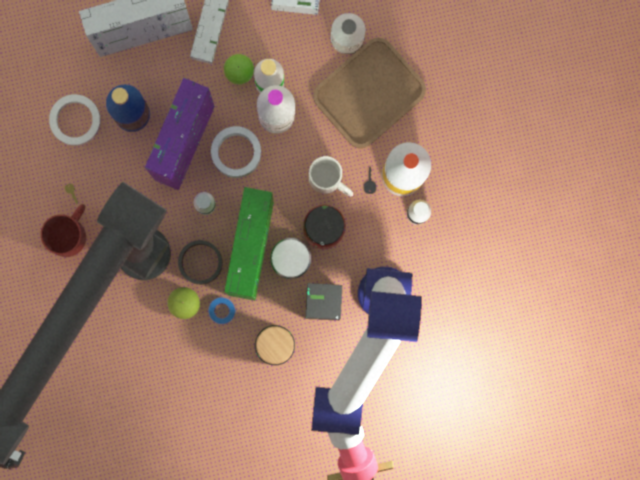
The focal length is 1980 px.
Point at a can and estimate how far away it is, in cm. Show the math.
Position in the image: (290, 258)
Endpoints: (270, 258), (310, 258)
Size in the image = 310 − 270 = 40 px
True size ≈ 8.3 cm
Depth = focal length × true size ÷ size in the image = 1980 × 8.3 ÷ 40 = 410.9 cm
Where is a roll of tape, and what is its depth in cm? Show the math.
Position in the image: (215, 304)
Endpoints: (209, 311), (234, 311)
Size in the image = 234 − 209 = 25 px
True size ≈ 5.2 cm
Depth = focal length × true size ÷ size in the image = 1980 × 5.2 ÷ 25 = 411.8 cm
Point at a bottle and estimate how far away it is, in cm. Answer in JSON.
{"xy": [204, 203], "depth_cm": 405.1}
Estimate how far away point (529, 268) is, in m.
4.146
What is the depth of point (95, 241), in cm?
352.9
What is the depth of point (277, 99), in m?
3.856
